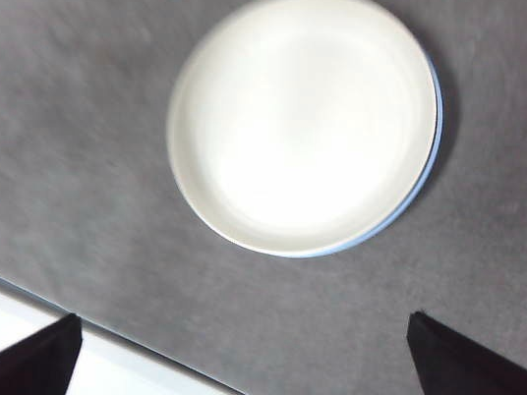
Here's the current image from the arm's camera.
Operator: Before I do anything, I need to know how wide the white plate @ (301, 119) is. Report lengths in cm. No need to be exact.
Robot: 21
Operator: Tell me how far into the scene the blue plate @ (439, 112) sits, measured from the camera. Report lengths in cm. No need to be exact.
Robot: 30
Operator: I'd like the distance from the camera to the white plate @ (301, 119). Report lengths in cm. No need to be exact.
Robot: 36
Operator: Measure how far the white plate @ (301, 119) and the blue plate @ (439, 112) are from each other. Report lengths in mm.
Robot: 102
